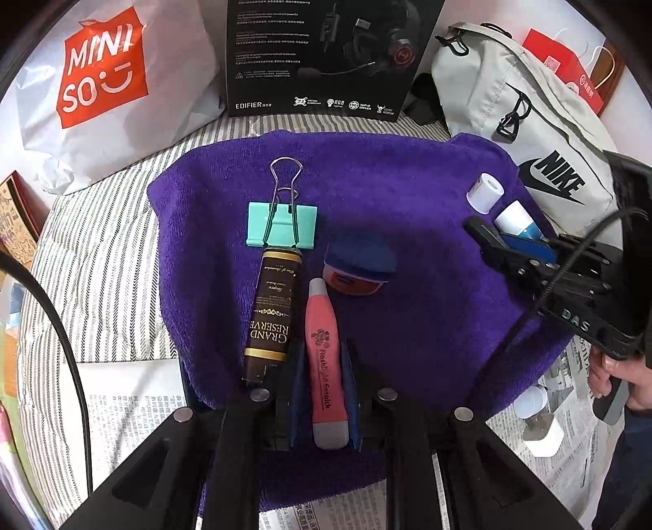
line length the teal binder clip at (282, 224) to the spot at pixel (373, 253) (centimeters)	5.8
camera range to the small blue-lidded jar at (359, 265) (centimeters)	11.7
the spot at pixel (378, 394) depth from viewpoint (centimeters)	7.9
